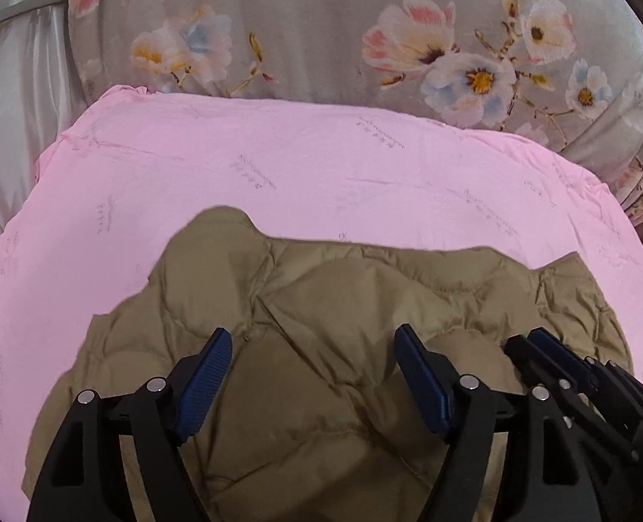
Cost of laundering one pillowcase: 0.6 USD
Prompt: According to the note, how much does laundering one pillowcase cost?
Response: Laundering one pillowcase costs 0.6 USD.

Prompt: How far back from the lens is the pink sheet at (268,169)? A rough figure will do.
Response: Estimated at 365 mm.

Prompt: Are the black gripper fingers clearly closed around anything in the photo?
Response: No, the fingers are apart over the quilted item, with nothing clearly gripped between them.

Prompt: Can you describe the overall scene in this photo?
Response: A puffy olive-tan quilted item lies on a pink cloth with faint printed writing. Behind it is grey fabric with a pattern of pale flowers. Black gripper fingers with dark blue ridged pads reach in from the bottom of the view.

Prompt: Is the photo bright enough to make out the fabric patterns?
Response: Yes, the lighting is even enough to show the patterns on the fabrics clearly.

